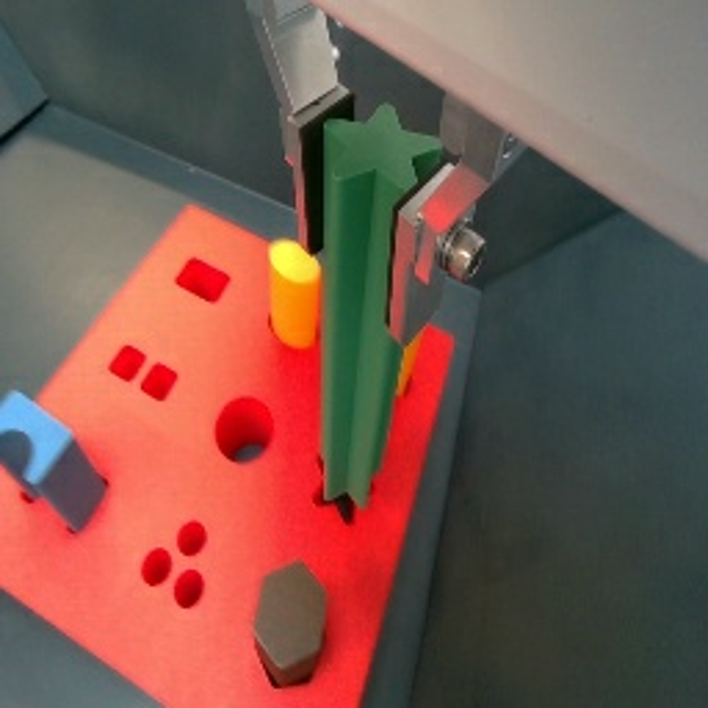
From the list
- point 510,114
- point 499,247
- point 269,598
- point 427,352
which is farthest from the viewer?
point 499,247

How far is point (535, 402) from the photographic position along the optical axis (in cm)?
29.9

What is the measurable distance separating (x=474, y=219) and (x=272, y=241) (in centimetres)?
18.6

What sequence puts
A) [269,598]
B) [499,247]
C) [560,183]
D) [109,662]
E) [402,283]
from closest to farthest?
[402,283] < [269,598] < [109,662] < [560,183] < [499,247]

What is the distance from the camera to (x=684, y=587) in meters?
0.192

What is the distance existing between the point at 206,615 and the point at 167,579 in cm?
2.6

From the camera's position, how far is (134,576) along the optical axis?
0.225 meters

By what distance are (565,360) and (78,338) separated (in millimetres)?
370

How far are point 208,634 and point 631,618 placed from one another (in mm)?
204

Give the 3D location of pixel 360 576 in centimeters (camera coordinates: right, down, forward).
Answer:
(0.8, 9.2, 23.8)

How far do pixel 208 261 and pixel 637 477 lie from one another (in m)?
0.297

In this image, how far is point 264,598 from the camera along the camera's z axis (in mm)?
181

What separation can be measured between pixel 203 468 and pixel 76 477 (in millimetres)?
65

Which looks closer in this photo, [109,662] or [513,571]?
[109,662]

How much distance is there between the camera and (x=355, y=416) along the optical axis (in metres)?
0.186

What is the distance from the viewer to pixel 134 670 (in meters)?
0.207

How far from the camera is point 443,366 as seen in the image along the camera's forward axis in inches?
12.11

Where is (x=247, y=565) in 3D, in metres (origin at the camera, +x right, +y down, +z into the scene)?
(-0.054, 0.086, 0.234)

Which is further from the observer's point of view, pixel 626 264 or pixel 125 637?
pixel 626 264

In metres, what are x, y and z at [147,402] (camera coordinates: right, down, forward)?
(-0.125, 0.023, 0.270)

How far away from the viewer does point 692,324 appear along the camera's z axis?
9.73 inches

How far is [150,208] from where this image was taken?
0.416 metres

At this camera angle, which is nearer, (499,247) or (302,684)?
(302,684)
